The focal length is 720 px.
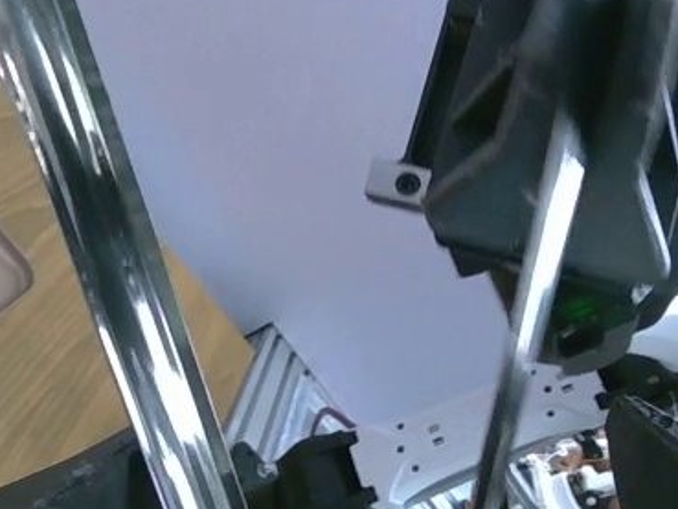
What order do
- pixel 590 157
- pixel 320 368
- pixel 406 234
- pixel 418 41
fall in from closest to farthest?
pixel 590 157 → pixel 418 41 → pixel 406 234 → pixel 320 368

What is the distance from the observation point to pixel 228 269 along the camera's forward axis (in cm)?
85.3

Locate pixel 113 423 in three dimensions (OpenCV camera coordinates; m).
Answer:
(-0.178, 0.134, 0.575)

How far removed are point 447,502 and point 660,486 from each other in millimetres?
1036

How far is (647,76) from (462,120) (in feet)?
0.161

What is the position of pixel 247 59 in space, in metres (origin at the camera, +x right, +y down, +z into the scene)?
(-0.090, -0.194, 0.756)

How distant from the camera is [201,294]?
79.3cm

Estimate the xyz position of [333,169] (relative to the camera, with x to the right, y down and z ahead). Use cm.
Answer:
(-0.4, -9.0, 79.4)

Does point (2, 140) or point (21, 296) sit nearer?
point (21, 296)

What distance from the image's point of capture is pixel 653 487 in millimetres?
112

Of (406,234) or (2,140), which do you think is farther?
(406,234)

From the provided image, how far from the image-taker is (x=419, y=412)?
0.546 meters

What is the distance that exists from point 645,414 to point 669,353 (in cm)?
37.8

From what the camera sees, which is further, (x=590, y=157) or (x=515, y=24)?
(x=515, y=24)

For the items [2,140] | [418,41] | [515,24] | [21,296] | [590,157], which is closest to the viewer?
[590,157]

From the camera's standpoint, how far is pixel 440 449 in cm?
53.3

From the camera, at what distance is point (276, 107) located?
773 mm

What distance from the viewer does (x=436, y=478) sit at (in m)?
0.533

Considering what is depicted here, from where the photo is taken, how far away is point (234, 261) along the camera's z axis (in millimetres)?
848

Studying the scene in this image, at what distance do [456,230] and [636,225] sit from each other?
0.124 feet

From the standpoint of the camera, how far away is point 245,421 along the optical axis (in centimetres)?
72.6

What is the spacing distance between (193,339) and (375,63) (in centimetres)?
33.2
